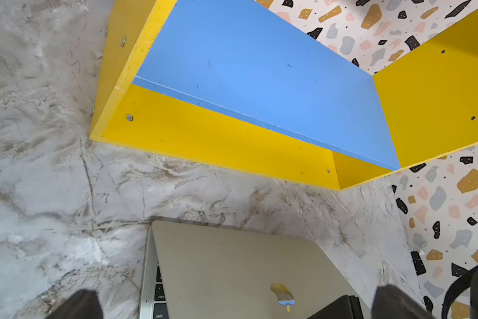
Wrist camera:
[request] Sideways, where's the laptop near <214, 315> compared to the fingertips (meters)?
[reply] Left 0.023 m
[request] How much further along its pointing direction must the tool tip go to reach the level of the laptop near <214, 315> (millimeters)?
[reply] 112 mm
